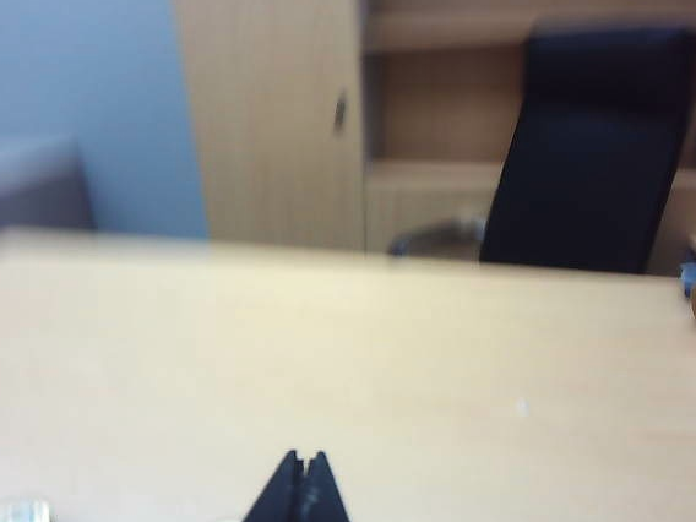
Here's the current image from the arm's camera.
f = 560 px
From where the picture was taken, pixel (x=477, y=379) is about 67.9 cm away.
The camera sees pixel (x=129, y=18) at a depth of 210.6 cm.
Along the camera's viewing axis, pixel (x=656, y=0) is 167.2 cm out.
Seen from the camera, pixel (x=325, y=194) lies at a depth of 175.6 cm.
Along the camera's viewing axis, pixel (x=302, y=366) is 70.8 cm out.
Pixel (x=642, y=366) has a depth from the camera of 70.0 cm.
